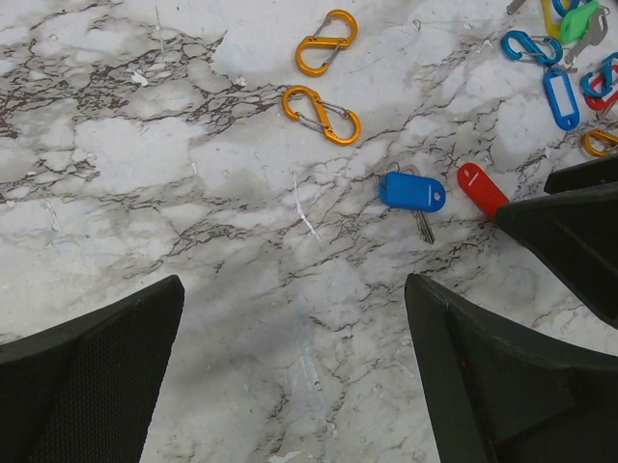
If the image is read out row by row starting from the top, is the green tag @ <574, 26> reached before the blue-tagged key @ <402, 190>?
Yes
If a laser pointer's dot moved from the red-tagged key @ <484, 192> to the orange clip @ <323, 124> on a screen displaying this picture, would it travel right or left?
Left
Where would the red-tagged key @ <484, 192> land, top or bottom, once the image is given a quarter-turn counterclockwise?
Top
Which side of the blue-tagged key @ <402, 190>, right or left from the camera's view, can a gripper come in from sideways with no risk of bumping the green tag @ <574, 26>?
Left
